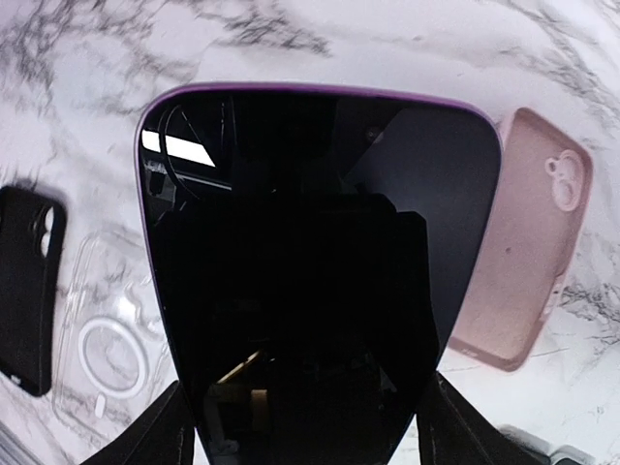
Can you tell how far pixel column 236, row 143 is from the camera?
I'd say 6.7 cm.
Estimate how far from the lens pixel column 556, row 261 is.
16.5 cm.
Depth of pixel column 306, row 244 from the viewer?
Close to 7.6 cm.
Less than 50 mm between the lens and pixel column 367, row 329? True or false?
false
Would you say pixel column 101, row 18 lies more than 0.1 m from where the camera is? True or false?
true
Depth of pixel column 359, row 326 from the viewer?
Depth: 8.4 cm.
